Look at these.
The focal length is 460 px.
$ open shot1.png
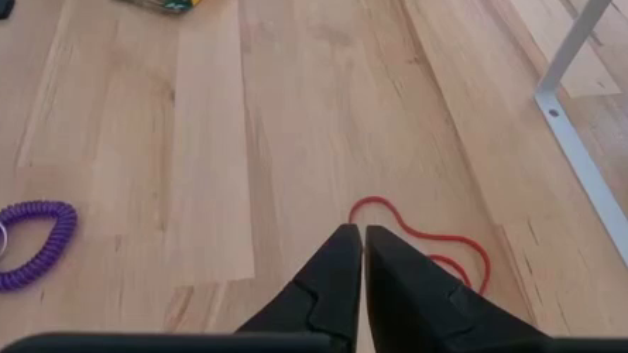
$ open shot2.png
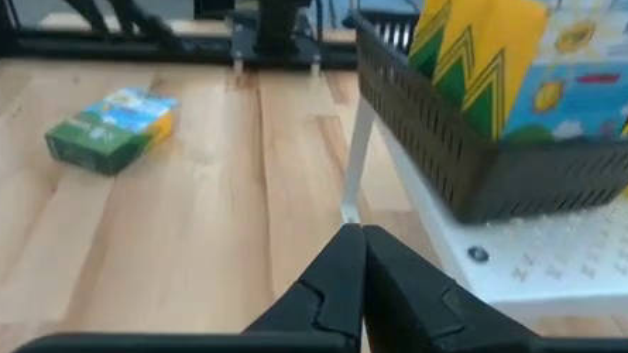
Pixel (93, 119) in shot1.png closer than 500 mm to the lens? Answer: Yes.
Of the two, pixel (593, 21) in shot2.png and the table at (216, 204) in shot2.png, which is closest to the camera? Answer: Pixel (593, 21) in shot2.png.
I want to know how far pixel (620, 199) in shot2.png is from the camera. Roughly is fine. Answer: 235 mm.
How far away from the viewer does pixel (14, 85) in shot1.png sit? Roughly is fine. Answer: 319 mm.
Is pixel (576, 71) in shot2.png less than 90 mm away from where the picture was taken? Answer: No.
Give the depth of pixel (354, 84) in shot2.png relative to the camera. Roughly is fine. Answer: 642 mm.
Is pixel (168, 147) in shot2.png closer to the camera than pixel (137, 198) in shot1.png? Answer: No.
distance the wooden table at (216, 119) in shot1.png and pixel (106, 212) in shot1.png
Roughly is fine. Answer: 89 mm.
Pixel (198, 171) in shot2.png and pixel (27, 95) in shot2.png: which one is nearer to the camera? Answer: Pixel (198, 171) in shot2.png.
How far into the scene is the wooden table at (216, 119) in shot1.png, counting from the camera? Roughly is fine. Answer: 305 mm.
